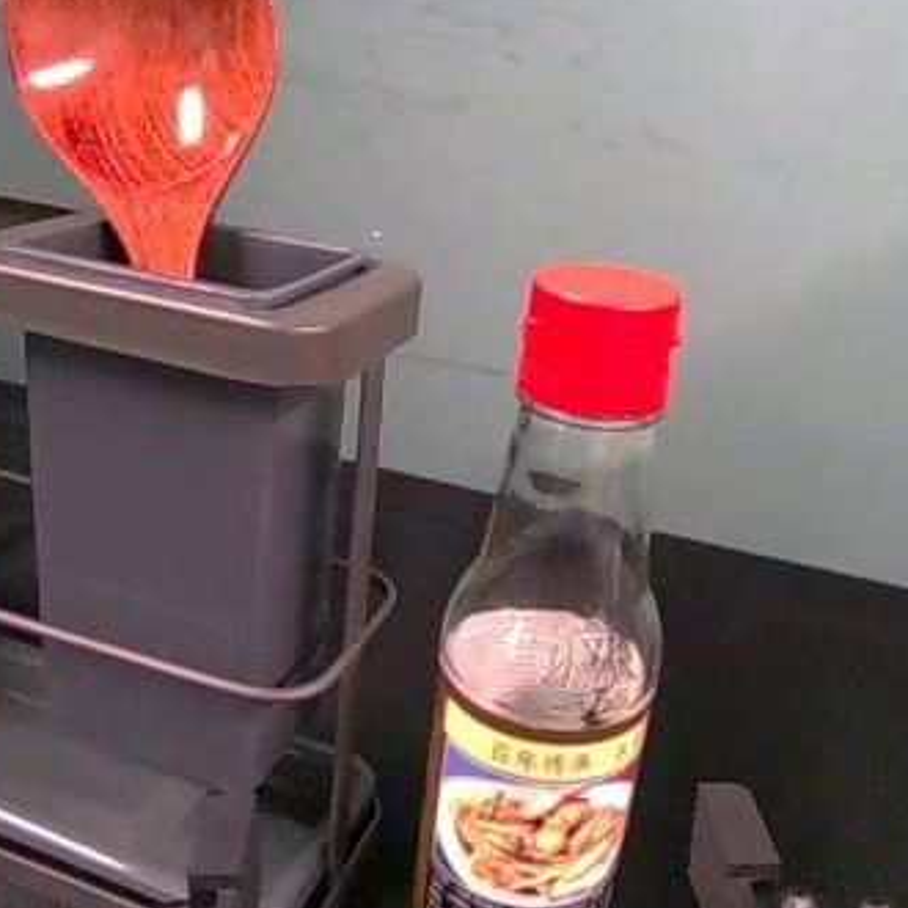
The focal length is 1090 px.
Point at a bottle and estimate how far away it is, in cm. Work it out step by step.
Position in the image: (554, 623)
Edges: (443, 625), (659, 650)
Size in the image = √((659 − 443)² + (650 − 625)²) = 217 px
Actual size ≈ 4.5 cm
Depth = focal length × actual size ÷ size in the image = 1090 × 4.5 ÷ 217 = 22.6 cm
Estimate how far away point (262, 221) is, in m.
0.832
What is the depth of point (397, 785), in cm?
32.7
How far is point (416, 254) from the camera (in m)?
0.803
